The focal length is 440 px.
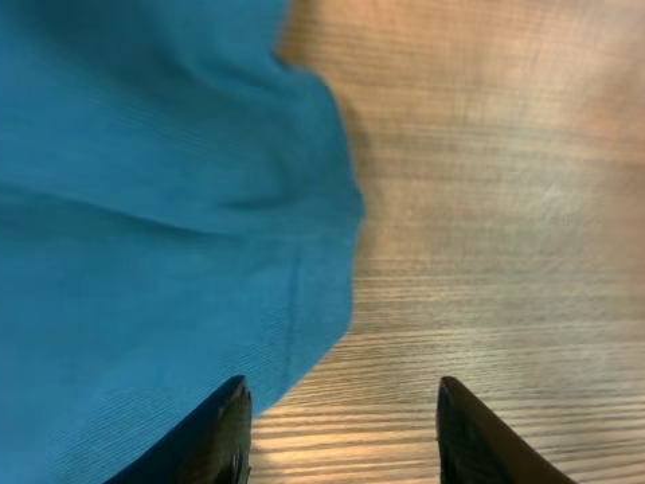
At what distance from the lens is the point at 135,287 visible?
0.163m

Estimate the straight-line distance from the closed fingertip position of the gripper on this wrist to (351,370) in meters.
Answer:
0.097

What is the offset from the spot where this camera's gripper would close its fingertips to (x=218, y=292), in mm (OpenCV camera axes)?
(-44, -15, 74)

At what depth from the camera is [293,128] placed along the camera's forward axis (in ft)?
0.513

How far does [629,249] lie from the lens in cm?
20.0

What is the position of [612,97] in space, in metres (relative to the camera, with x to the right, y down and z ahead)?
(0.122, -0.061, 0.176)

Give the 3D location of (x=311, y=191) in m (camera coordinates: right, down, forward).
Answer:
(-0.004, -0.019, 0.164)

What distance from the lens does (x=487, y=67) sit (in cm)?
16.3

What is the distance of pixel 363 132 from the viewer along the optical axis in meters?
0.162

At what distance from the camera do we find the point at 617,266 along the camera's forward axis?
201mm

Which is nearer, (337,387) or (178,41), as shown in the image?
(178,41)

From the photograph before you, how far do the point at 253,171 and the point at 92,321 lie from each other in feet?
0.265

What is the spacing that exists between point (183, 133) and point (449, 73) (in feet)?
0.325

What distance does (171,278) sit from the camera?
16.4cm

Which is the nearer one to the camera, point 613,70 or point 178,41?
point 178,41

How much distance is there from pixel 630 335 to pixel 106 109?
25.6 centimetres

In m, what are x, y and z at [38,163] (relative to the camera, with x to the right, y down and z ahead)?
(-0.092, -0.025, 0.145)

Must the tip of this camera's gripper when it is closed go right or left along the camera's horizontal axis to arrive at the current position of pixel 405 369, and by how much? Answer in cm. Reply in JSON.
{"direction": "right", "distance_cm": 3.3}

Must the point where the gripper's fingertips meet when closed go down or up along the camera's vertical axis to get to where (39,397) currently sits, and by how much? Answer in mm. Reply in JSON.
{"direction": "down", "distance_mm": 24}

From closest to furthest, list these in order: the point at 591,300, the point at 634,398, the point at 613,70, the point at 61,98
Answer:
the point at 61,98, the point at 613,70, the point at 591,300, the point at 634,398

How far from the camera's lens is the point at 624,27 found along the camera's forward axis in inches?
6.62

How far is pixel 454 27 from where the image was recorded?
6.17 inches

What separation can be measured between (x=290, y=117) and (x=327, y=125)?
0.013m

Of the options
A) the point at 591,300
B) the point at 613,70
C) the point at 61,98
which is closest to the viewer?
the point at 61,98

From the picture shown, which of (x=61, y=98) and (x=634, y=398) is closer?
(x=61, y=98)

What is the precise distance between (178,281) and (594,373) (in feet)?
0.686
